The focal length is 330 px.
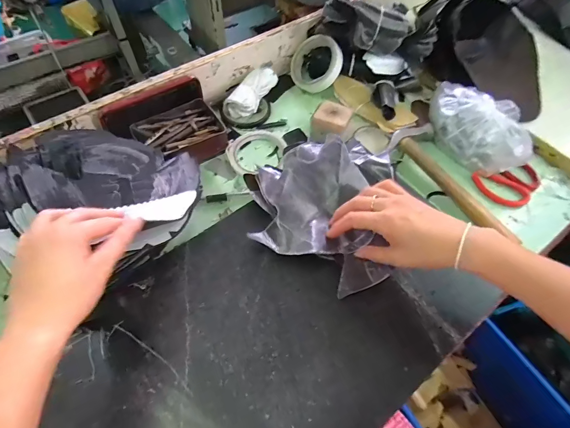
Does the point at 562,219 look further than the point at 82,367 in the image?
Yes

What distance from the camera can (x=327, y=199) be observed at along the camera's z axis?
1.427 feet

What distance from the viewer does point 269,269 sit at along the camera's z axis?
0.411 meters

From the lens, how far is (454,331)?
1.250 feet

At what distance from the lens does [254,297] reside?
39.1cm

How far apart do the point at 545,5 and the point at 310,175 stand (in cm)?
72.2

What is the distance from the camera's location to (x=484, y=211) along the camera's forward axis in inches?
18.59

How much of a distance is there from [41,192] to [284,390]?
341 mm

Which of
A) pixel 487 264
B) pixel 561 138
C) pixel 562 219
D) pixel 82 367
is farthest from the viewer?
pixel 561 138

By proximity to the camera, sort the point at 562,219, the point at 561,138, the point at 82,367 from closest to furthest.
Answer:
1. the point at 82,367
2. the point at 562,219
3. the point at 561,138

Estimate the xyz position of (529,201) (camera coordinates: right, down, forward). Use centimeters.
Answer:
(37.6, -2.0, 50.5)

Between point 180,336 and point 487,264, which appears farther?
point 180,336

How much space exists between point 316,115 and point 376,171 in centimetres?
13.3

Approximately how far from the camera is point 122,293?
1.273ft

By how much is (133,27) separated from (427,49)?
178.9 cm

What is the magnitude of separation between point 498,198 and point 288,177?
328mm

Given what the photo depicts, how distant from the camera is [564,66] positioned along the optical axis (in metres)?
0.736

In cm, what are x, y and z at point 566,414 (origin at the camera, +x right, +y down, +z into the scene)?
(52.8, 37.5, 61.6)

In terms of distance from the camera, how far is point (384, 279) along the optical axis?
40.5 centimetres

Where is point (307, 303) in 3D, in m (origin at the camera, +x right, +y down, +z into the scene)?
(0.026, 0.105, 0.389)

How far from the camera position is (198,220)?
0.469 m

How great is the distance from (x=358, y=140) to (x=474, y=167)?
0.184 metres
